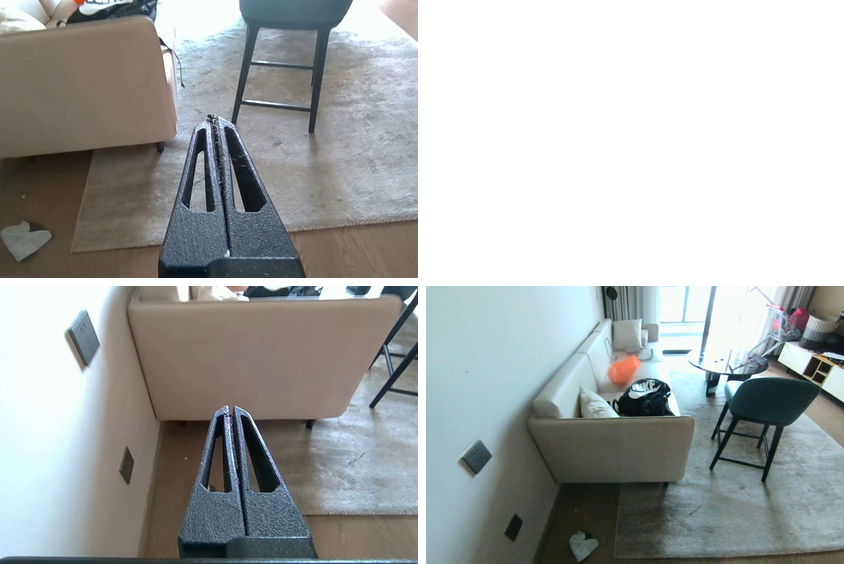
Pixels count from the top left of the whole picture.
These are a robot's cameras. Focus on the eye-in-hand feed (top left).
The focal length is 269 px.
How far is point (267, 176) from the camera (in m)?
1.130
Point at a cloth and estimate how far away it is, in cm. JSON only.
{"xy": [25, 239], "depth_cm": 102.0}
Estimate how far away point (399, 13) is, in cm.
190.8
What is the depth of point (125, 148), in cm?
130.7
